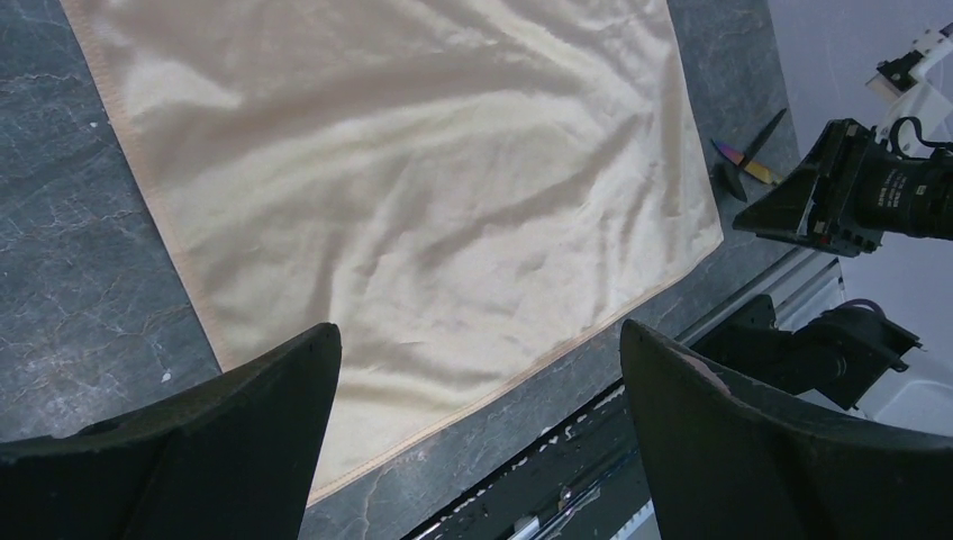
The gripper's remaining advance to be level with the cloth at (418, 165) is 18.8 centimetres.
In the photo, the cloth at (418, 165) is found to the left of the gripper.
